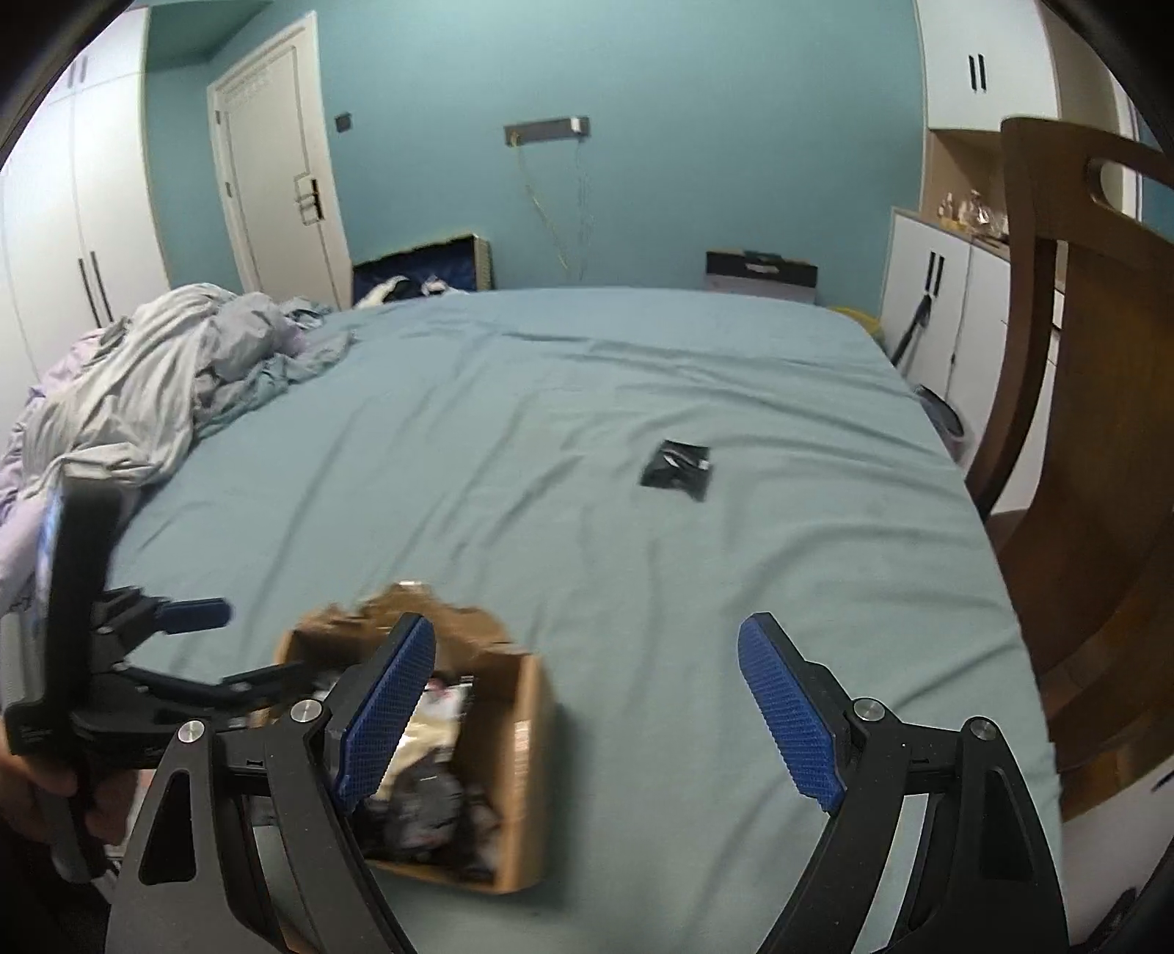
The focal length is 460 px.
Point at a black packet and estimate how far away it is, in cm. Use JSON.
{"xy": [676, 469], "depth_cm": 42.5}
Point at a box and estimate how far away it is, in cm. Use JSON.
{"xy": [533, 734], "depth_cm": 20.5}
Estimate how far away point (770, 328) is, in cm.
70.7
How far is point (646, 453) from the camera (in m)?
0.469
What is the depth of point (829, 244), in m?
1.367
